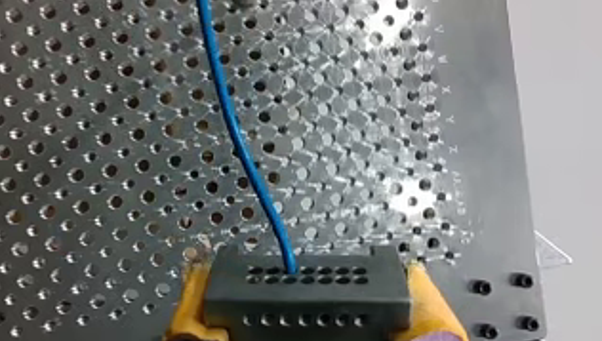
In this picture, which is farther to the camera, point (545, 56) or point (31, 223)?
point (545, 56)

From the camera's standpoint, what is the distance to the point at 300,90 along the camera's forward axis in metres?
0.373

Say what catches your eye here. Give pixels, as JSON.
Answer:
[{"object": "thin blue cable", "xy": [244, 153]}]

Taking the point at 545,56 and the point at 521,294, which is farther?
the point at 545,56

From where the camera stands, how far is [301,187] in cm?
37.2

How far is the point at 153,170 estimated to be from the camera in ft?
1.182

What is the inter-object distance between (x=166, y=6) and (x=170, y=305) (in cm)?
18.7

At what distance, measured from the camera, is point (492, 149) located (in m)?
0.389

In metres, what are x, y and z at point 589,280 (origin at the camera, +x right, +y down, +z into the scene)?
(0.214, 0.082, 0.423)

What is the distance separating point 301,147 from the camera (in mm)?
374

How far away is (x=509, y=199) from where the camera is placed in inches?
15.37

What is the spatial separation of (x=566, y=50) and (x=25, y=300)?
15.93 inches

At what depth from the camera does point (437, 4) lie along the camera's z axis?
1.266ft

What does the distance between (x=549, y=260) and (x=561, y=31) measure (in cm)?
16.5

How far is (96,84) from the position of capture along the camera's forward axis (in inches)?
14.05

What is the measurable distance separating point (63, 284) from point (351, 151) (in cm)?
20.0

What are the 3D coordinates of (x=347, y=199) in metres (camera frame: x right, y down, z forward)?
(0.031, 0.019, 0.376)

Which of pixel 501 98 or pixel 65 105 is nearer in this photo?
pixel 65 105
